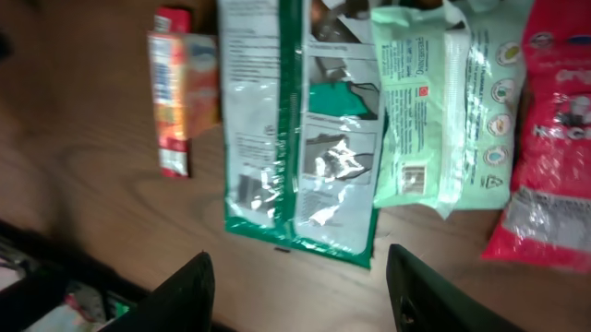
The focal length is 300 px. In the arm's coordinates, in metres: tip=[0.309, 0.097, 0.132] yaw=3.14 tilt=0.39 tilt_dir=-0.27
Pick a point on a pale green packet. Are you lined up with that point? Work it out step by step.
Pale green packet: pixel (421, 167)
Going straight down, the gripper lands at: (362, 159)
Error right in the picture ~ 0.039 m
Error up in the picture ~ 0.002 m
Picture right, in the arm's axes = (cos(yaw), sin(yaw)) = (cos(3.14), sin(3.14)) = (-1.000, 0.002)
Picture up, in the arm's axes = (-sin(yaw), cos(yaw)) = (-0.002, -1.000)
Move = error right * picture right + error up * picture up = 0.039 * (-1.000, 0.002) + 0.002 * (-0.002, -1.000) = (-0.039, -0.002) m
Target = tip + move = (0.309, 0.097) + (-0.039, -0.002) = (0.270, 0.095) m
Distance to move = sqrt((-0.039)**2 + (-0.002)**2) = 0.039 m
Lined up (within 0.02 m)? 0.039 >= 0.02, so no
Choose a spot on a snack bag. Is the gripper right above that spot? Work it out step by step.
Snack bag: pixel (542, 231)
Going straight down, the gripper lands at: (362, 159)
Error right in the picture ~ 0.106 m
Error up in the picture ~ -0.026 m
Picture right, in the arm's axes = (cos(yaw), sin(yaw)) = (cos(3.14), sin(3.14)) = (-1.000, 0.002)
Picture up, in the arm's axes = (-sin(yaw), cos(yaw)) = (-0.002, -1.000)
Move = error right * picture right + error up * picture up = 0.106 * (-1.000, 0.002) + (-0.026) * (-0.002, -1.000) = (-0.106, 0.026) m
Target = tip + move = (0.309, 0.097) + (-0.106, 0.026) = (0.203, 0.123) m
Distance to move = sqrt((-0.106)**2 + 0.026**2) = 0.109 m
Lined up (within 0.02 m)? 0.109 >= 0.02, so no
